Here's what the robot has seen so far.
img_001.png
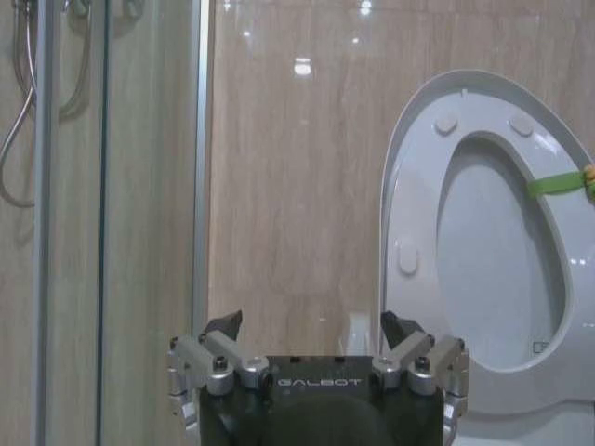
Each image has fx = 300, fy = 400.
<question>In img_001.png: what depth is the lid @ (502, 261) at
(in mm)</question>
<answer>534 mm</answer>
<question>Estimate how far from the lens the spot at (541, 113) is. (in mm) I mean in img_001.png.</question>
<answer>539 mm</answer>
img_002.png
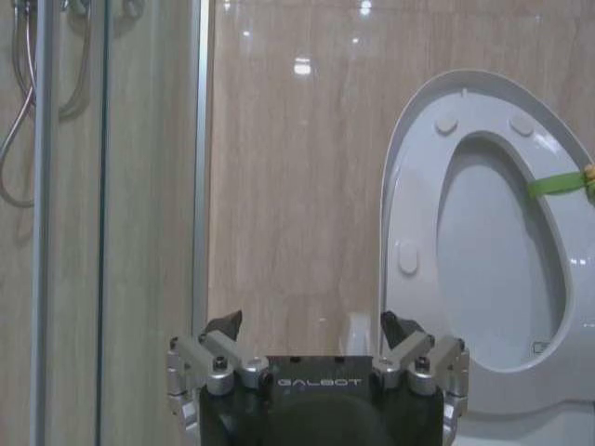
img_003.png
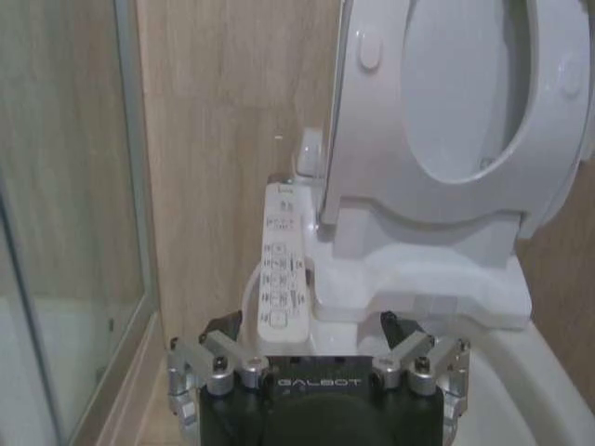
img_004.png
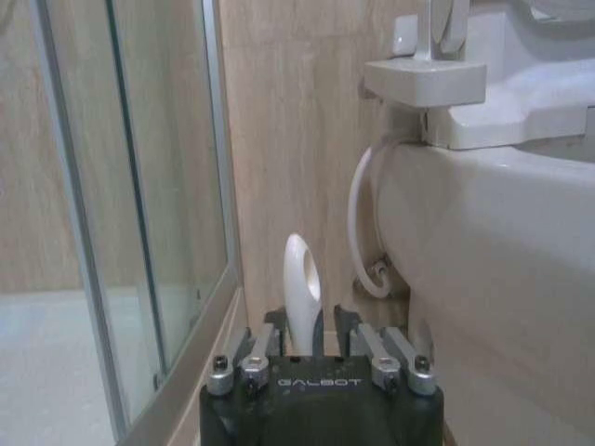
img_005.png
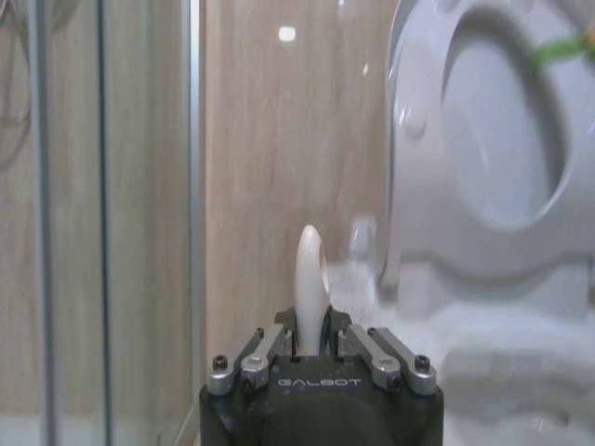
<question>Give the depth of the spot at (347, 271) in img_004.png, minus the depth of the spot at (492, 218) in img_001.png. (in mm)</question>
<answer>233 mm</answer>
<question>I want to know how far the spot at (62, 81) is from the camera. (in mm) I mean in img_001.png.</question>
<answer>813 mm</answer>
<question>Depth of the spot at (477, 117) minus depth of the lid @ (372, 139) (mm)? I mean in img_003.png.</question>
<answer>67 mm</answer>
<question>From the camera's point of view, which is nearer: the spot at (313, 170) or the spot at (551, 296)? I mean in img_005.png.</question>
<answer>the spot at (551, 296)</answer>
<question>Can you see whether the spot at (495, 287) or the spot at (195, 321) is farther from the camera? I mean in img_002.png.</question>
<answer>the spot at (195, 321)</answer>
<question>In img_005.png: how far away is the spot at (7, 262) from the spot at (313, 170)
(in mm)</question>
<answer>842 mm</answer>
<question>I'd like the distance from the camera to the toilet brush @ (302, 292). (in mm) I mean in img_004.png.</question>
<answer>168 mm</answer>
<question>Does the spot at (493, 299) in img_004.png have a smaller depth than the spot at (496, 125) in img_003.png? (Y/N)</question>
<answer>Y</answer>
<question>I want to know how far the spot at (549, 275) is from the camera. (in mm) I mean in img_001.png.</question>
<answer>506 mm</answer>
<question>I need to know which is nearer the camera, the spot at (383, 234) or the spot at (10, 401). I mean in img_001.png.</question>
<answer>the spot at (383, 234)</answer>
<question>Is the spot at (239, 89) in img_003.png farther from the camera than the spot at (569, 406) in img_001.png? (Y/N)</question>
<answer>Y</answer>
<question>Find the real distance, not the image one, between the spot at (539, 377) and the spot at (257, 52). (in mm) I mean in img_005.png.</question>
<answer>808 mm</answer>
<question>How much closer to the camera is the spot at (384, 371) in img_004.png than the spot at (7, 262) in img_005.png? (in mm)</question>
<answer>677 mm</answer>
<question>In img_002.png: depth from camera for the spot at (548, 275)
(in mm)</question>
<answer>507 mm</answer>
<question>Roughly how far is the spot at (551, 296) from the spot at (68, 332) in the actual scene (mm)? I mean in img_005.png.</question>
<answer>740 mm</answer>
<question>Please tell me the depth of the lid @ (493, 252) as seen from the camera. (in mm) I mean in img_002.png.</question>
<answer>538 mm</answer>
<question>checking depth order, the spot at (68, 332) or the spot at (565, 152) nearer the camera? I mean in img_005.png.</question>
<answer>the spot at (68, 332)</answer>
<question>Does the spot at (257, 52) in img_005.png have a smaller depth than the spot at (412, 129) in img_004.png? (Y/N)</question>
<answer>N</answer>
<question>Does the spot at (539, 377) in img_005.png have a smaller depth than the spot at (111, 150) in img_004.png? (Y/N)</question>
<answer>N</answer>
